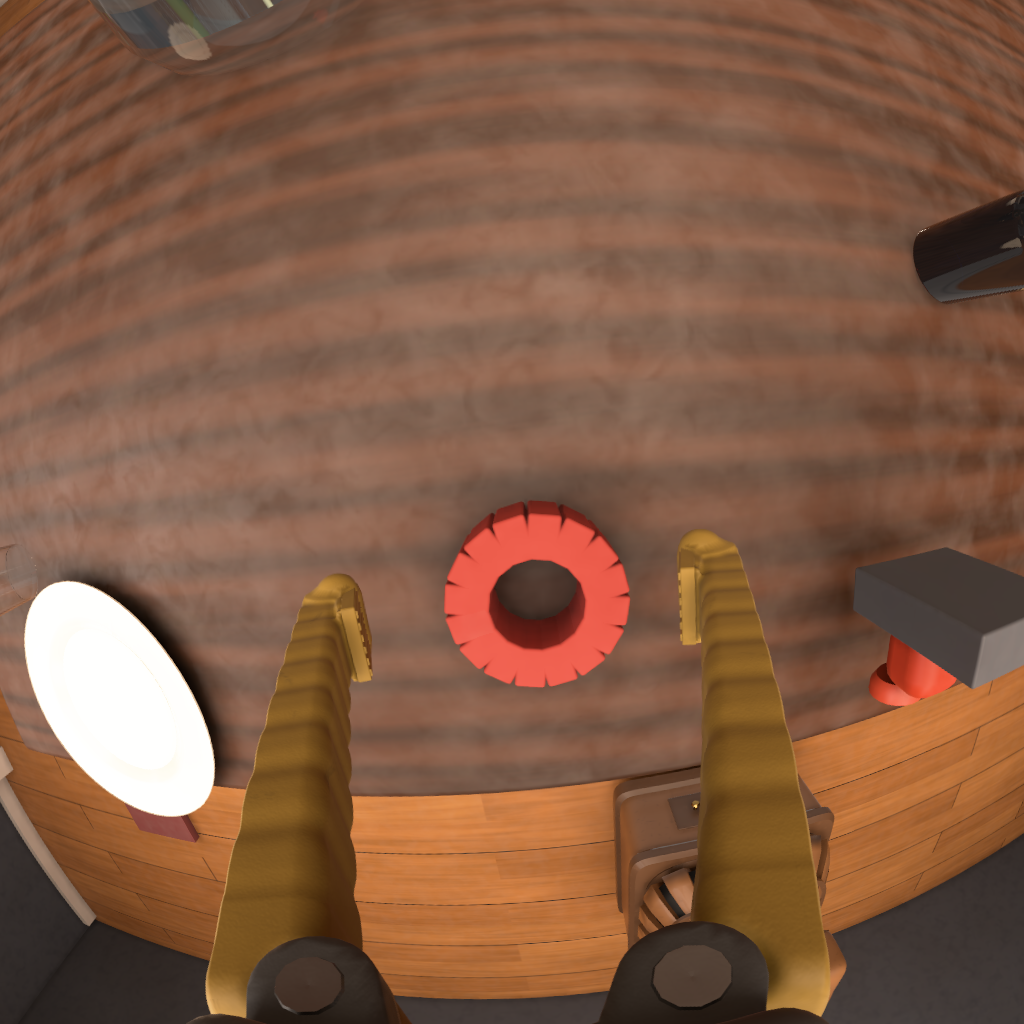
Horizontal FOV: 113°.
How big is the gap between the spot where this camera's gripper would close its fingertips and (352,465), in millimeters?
169

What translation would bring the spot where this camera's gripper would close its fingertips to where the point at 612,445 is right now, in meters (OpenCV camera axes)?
(0.062, -0.081, 0.101)

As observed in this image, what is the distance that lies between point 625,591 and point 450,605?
4.07 inches

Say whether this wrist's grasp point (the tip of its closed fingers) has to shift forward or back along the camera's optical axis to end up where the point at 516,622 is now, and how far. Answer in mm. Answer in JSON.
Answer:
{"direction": "forward", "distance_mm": 109}

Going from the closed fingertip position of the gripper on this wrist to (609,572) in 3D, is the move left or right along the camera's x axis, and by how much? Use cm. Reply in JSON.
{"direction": "right", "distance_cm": 5.3}

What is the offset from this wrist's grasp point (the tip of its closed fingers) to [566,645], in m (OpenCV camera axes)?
(0.029, 0.043, 0.073)

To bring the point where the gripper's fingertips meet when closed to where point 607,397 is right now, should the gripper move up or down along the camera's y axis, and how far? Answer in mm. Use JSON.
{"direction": "up", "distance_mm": 112}

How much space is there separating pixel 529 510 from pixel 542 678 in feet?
0.342

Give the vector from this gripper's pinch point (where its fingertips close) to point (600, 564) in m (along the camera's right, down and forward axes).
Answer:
(0.047, -0.007, 0.064)

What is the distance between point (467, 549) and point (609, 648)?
0.105 meters

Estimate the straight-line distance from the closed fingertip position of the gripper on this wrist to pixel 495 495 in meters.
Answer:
0.120

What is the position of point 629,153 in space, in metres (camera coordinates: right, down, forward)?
(0.082, -0.249, 0.294)

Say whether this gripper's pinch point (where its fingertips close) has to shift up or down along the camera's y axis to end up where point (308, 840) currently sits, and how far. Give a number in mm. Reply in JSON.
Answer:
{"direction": "down", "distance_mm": 20}

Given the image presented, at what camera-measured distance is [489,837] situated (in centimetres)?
130.8

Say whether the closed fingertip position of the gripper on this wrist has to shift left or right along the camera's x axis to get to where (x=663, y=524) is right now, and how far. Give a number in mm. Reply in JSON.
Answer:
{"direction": "right", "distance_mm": 99}

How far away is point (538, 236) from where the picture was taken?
12.10 inches

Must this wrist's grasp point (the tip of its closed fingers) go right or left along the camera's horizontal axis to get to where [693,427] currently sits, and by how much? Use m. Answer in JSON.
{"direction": "right", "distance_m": 0.117}

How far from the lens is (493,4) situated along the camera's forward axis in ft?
0.880

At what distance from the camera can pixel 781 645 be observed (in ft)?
1.164

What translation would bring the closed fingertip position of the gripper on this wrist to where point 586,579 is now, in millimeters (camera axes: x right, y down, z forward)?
(39, 2, 66)
